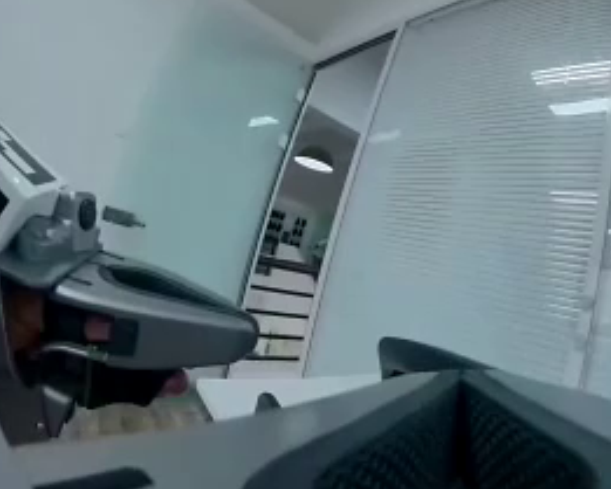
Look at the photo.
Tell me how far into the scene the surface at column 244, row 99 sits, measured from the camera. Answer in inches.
85.6 inches.
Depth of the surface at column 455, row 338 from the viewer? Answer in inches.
38.5 inches.
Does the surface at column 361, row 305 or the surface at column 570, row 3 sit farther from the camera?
The surface at column 361, row 305.
